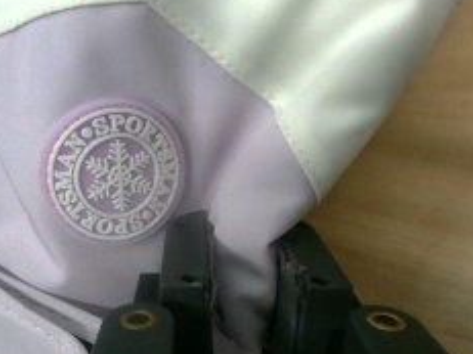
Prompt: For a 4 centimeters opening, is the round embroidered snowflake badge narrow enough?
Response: yes

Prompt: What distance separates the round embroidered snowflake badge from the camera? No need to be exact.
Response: 9 centimeters

